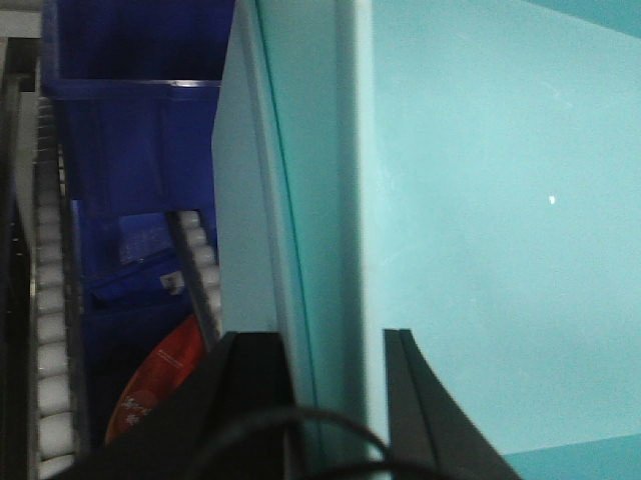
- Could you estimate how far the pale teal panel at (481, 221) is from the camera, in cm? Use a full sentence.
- The pale teal panel at (481, 221) appears at a camera distance of 22.5 cm.
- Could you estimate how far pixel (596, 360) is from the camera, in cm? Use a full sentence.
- Pixel (596, 360) appears at a camera distance of 24.6 cm.
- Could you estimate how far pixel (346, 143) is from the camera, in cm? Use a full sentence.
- Pixel (346, 143) appears at a camera distance of 9.5 cm.
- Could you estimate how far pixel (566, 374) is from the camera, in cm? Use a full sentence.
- Pixel (566, 374) appears at a camera distance of 23.6 cm.
